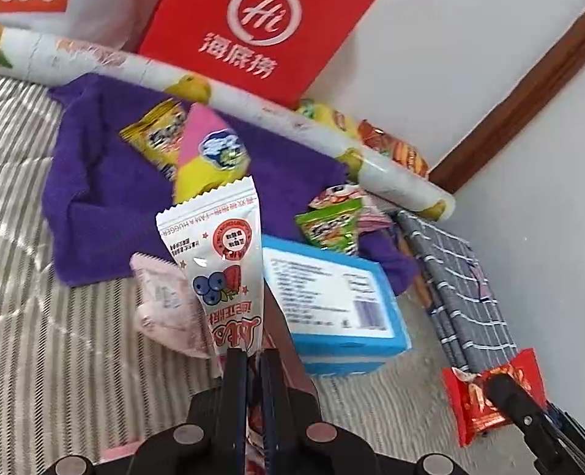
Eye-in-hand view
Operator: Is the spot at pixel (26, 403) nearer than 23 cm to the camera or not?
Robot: yes
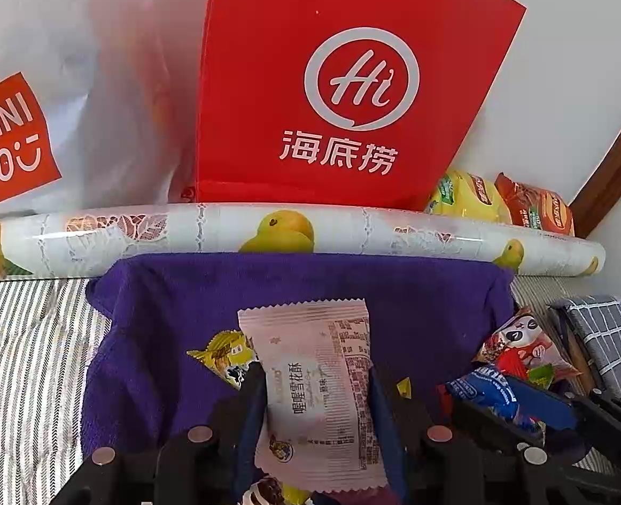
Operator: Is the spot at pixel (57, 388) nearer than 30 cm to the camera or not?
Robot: yes
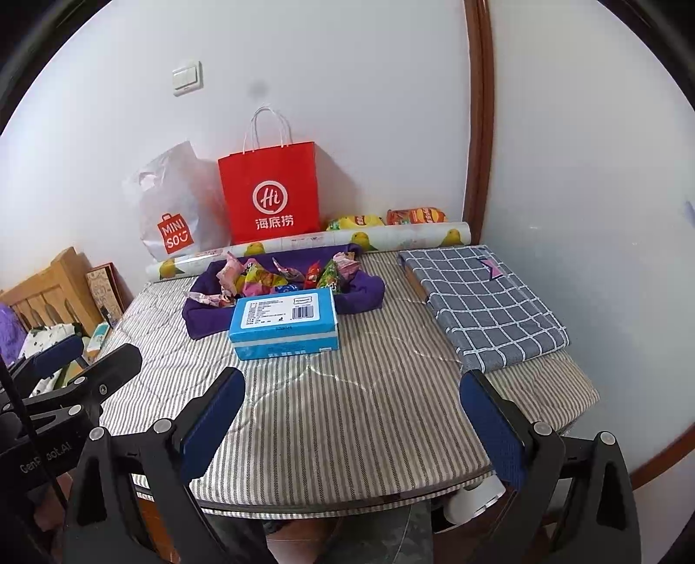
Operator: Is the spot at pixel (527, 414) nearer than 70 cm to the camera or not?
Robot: yes
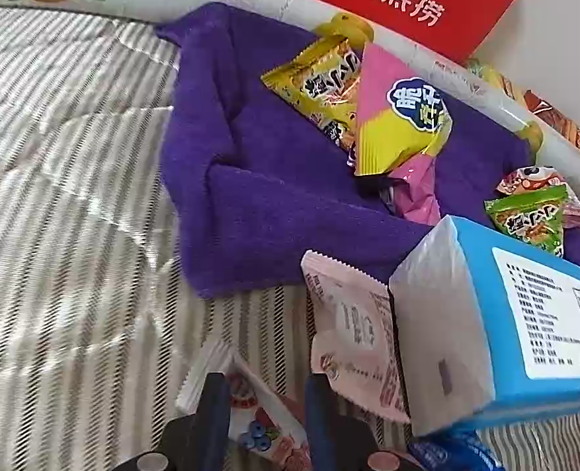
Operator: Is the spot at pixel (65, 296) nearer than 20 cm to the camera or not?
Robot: yes
